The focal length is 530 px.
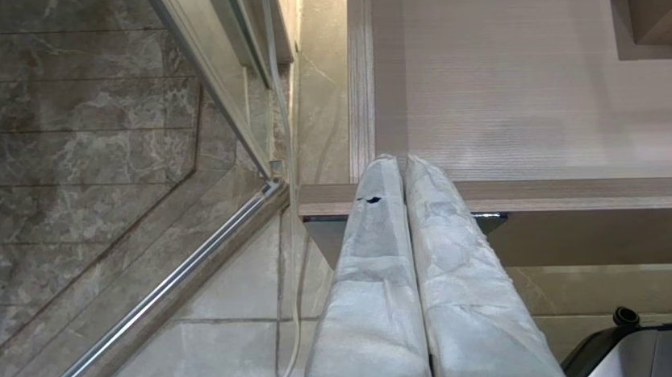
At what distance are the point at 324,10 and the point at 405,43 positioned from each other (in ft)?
1.163

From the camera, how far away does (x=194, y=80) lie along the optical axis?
754mm

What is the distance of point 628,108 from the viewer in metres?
0.461

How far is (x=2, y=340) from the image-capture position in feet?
2.177

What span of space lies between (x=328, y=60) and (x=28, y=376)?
56.7 centimetres

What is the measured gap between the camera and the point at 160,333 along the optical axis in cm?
67.0

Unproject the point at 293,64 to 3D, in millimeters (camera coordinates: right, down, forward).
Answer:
(-60, -172, 743)

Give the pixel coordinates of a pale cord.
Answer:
[294,351]

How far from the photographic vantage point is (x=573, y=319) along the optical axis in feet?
2.163

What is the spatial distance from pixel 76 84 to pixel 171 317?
14.13 inches

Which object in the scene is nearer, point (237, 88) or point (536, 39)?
point (536, 39)

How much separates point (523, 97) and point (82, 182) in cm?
56.6

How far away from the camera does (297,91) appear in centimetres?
76.5

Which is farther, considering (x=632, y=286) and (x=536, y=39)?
(x=632, y=286)

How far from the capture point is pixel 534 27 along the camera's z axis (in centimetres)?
48.7

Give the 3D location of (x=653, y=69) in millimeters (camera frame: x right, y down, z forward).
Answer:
(288, -108, 470)

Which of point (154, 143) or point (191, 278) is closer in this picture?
point (191, 278)

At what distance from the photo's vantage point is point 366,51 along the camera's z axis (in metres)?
0.345
